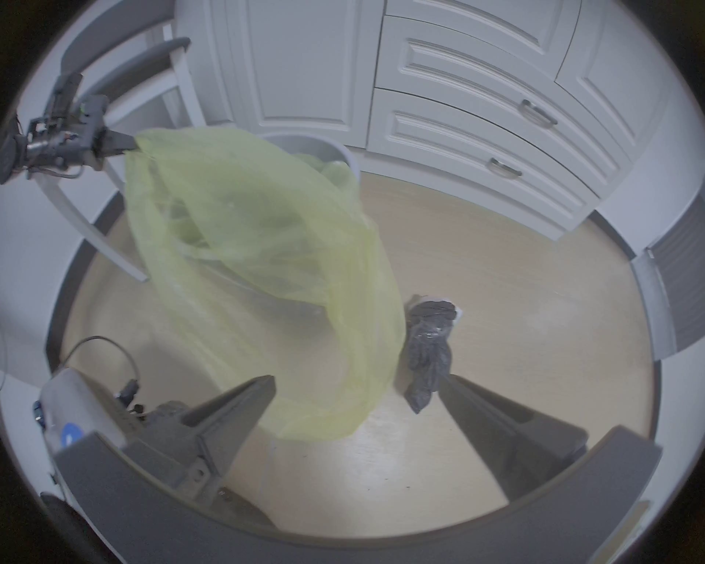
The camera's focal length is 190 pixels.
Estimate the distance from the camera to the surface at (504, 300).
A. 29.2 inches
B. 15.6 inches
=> B
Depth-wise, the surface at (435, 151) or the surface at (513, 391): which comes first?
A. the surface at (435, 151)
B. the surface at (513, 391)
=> B
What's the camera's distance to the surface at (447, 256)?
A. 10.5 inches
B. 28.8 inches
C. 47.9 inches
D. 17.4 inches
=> D
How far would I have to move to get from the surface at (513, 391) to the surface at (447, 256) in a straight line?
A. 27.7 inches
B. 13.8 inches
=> B
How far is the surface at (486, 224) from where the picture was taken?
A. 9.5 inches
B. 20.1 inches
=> B
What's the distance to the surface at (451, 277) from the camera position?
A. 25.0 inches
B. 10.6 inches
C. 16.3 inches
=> C
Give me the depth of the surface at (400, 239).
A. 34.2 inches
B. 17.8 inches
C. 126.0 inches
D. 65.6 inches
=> B
